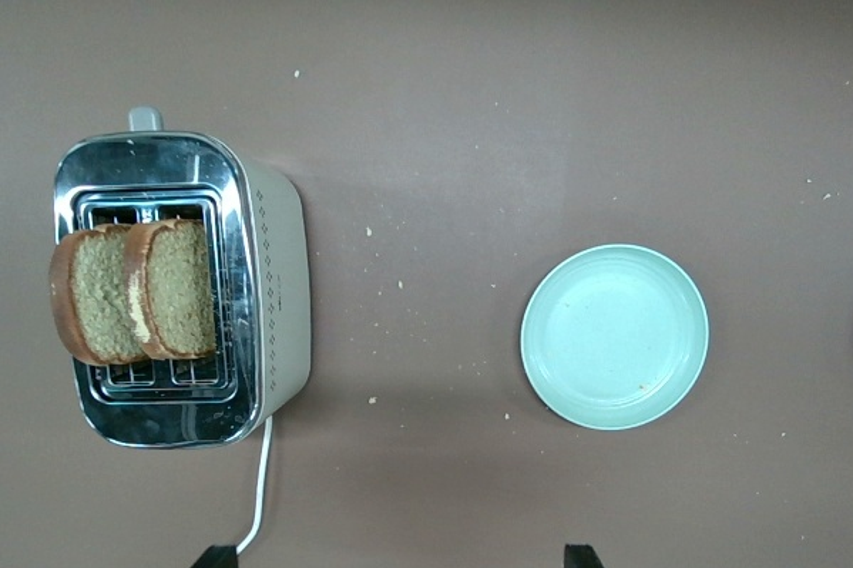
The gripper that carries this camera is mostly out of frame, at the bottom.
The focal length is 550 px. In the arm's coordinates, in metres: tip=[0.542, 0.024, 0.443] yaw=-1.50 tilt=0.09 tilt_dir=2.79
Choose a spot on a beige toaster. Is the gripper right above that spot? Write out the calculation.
Beige toaster: pixel (275, 285)
Spot straight below the gripper: (444, 333)
Gap right in the picture ≈ -0.141 m
Gap up in the picture ≈ 0.063 m
Picture right, in the arm's axes = (cos(yaw), sin(yaw)) = (cos(-1.50), sin(-1.50)) = (0.071, -0.997)
Picture up, in the arm's axes = (-sin(yaw), cos(yaw)) = (0.997, 0.071)
Move = gap right × picture right + gap up × picture up = -0.141 × (0.071, -0.997) + 0.063 × (0.997, 0.071) = (0.053, 0.145) m
Goal = tip + move = (0.542, 0.024) + (0.053, 0.145) = (0.595, 0.169) m
Distance to move = √(0.053² + 0.145²) = 0.154 m
Lined up (within 0.02 m)? 0.154 ≥ 0.02, so no
